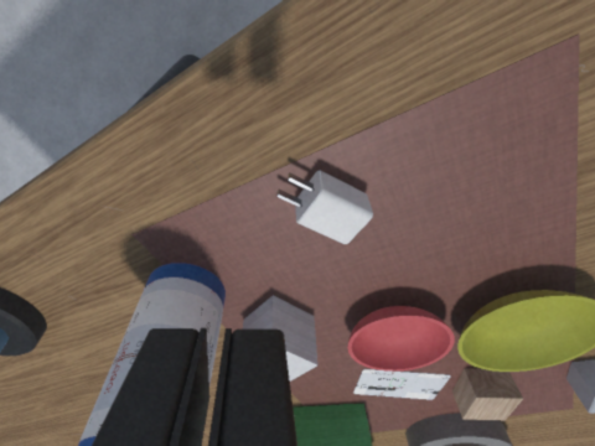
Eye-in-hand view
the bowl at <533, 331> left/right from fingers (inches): right: 9.3
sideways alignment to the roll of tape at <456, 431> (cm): right: 23.2
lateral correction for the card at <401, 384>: right
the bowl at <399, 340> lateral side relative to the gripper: right
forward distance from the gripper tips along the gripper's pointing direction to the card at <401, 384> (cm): 20.8
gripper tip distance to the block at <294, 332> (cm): 18.4
